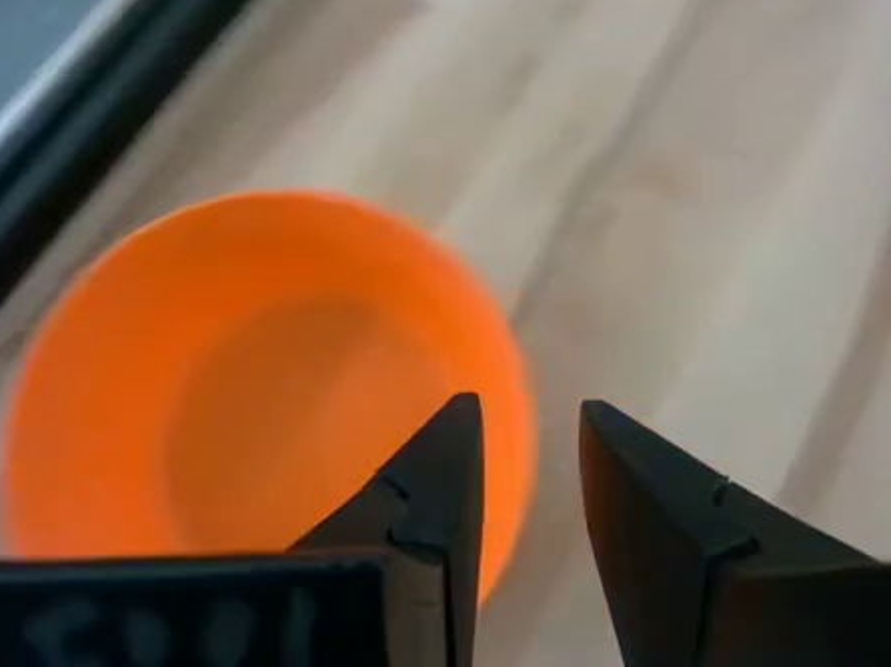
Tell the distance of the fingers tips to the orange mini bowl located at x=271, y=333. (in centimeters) ~10.7 centimeters
